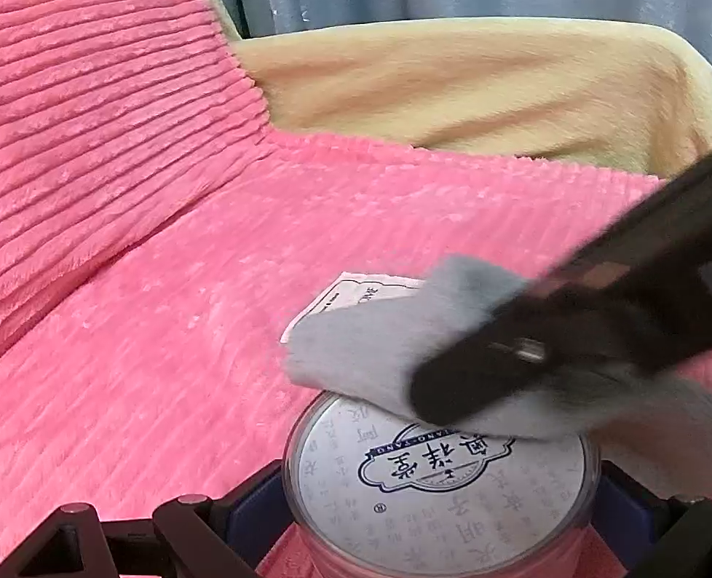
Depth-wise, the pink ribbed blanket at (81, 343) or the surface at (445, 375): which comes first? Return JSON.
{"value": "surface at (445, 375)"}
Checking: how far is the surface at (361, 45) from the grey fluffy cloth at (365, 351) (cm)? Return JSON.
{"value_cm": 49.0}
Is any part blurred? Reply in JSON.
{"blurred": true, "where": "the dark arm and the cloth near it"}
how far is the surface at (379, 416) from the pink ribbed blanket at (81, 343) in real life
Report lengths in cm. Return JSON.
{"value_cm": 27.1}
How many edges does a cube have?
Twelve edges
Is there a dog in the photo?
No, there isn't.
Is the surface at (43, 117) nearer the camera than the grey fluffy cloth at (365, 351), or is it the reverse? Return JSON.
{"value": "grey fluffy cloth at (365, 351)"}
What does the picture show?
A dark gripper holds a grey cloth over a round container with a printed lid, on a seat covered with pink ribbed fabric.
